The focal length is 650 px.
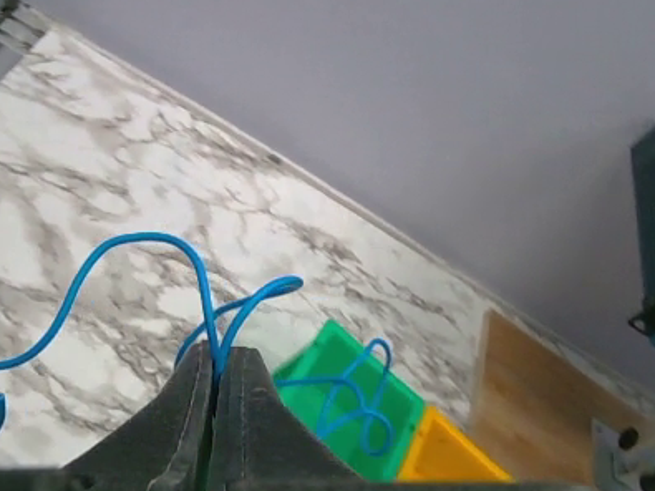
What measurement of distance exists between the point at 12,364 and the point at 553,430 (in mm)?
607

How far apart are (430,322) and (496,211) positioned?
157 mm

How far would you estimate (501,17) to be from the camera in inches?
25.71

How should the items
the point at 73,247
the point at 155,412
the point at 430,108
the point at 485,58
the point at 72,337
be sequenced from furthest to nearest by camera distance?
the point at 430,108 > the point at 485,58 > the point at 73,247 > the point at 72,337 > the point at 155,412

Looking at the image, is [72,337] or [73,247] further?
[73,247]

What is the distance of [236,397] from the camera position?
0.348 feet

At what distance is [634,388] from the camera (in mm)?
957

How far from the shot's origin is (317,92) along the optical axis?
0.74m

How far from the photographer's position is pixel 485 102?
2.348 ft

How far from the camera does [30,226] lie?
0.56 meters

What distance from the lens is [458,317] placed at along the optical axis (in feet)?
2.70

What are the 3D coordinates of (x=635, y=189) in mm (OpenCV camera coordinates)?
(292, -52, 657)

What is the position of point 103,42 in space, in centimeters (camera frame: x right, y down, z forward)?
(-26.0, -23.6, 74.2)

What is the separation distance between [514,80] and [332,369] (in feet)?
1.15

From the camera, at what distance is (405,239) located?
848 mm

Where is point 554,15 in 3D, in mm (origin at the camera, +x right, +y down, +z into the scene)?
(211, -214, 644)

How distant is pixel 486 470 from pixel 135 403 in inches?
12.68

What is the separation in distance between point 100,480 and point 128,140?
0.65 meters

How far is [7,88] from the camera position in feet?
2.05

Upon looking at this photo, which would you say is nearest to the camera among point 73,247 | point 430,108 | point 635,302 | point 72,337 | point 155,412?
point 155,412

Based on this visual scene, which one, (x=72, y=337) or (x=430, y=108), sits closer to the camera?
(x=72, y=337)

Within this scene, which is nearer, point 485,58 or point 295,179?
point 485,58

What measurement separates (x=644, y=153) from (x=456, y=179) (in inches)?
7.62
